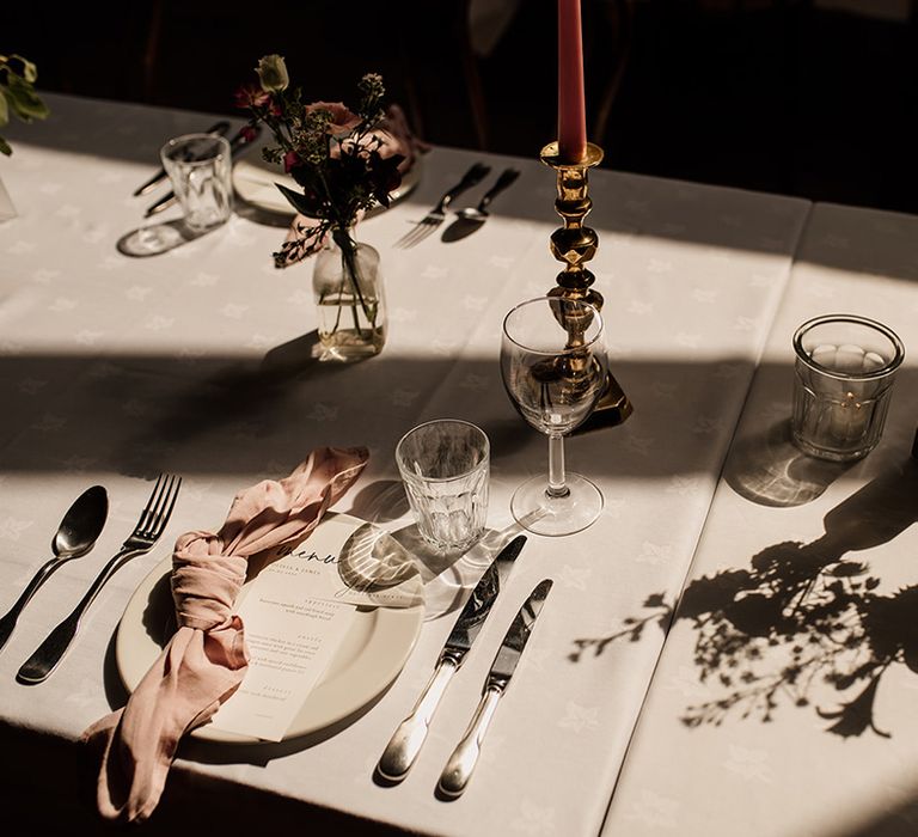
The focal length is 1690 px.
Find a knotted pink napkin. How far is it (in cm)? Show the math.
Pixel: (208, 630)
Edges: (101, 810), (323, 447)
Apparent size = √((323 - 101)² + (810 - 447)²) = 426 px
Physical size ≈ 34.6 cm
Depth = focal length · physical size / apparent size = 1690 · 34.6 / 426 = 137.3 cm
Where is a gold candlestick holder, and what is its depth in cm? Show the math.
Pixel: (576, 260)
Edges: (555, 142), (607, 425)
Apparent size = √((607 - 555)² + (425 - 142)²) = 288 px
Physical size ≈ 26.4 cm
Depth = focal length · physical size / apparent size = 1690 · 26.4 / 288 = 154.9 cm
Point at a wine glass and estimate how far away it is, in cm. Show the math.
Pixel: (554, 402)
Edges: (551, 297), (558, 533)
Apparent size = √((558 - 551)² + (533 - 297)²) = 236 px
Physical size ≈ 20.8 cm
Depth = focal length · physical size / apparent size = 1690 · 20.8 / 236 = 148.9 cm
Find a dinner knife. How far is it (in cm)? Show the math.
Pixel: (446, 666)
Edges: (386, 779), (518, 535)
Apparent size = √((518 - 386)² + (779 - 535)²) = 277 px
Physical size ≈ 22.5 cm
Depth = focal length · physical size / apparent size = 1690 · 22.5 / 277 = 137.3 cm
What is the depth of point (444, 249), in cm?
192.4
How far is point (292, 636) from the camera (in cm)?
141.7
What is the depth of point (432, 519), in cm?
149.0
